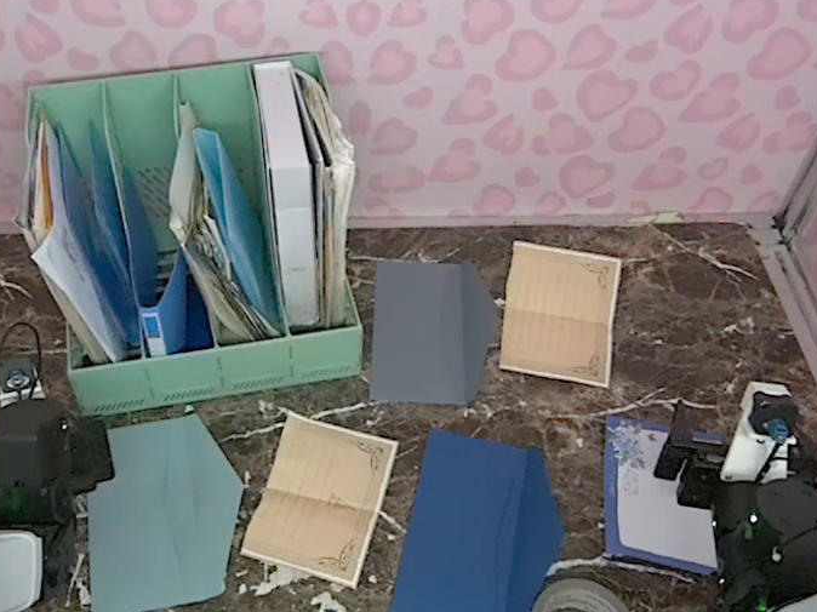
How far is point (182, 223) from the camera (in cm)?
91.4
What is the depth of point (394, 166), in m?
1.205
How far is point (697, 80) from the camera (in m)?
1.108
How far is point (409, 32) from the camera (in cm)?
105.6
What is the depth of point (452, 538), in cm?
94.2
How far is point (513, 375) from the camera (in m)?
1.076
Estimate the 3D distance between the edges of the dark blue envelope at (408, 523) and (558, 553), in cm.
15.5
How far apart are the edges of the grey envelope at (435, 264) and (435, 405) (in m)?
0.207
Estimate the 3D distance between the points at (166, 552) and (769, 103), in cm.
90.4
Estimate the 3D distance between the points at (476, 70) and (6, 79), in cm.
56.8
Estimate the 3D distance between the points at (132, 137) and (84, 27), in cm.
13.5
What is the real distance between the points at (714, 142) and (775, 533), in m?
0.636
